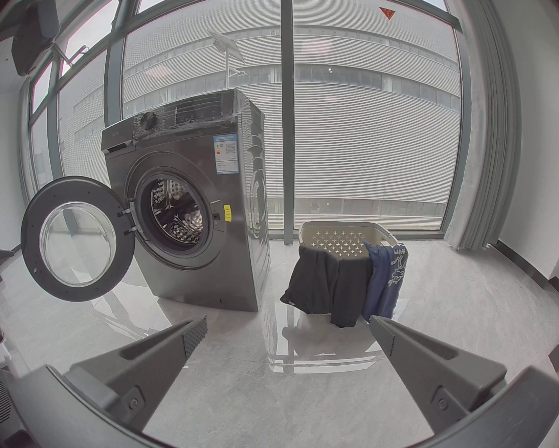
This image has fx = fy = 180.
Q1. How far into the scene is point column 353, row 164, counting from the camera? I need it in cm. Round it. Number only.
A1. 119

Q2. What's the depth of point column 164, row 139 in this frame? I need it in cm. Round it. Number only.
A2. 45

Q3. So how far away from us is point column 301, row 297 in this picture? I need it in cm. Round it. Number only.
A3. 60

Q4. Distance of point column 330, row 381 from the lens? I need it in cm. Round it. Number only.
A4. 44

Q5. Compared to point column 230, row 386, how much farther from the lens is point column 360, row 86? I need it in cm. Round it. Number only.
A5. 52

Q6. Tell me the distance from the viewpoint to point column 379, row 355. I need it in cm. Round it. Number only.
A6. 50

